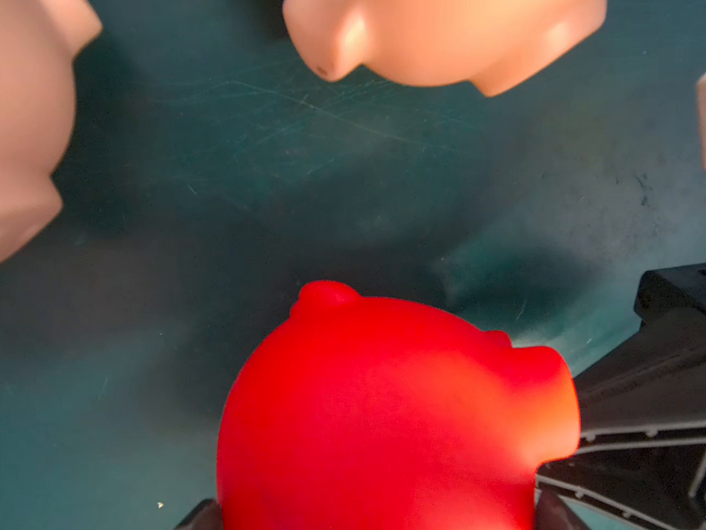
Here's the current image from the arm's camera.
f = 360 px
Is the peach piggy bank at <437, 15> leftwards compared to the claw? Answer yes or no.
no
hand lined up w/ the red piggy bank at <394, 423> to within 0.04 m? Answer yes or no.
yes
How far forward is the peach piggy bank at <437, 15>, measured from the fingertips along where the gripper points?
The peach piggy bank at <437, 15>: 0.036 m.
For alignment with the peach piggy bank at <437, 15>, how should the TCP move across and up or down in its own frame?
Shift 0.014 m right and 0.101 m up.
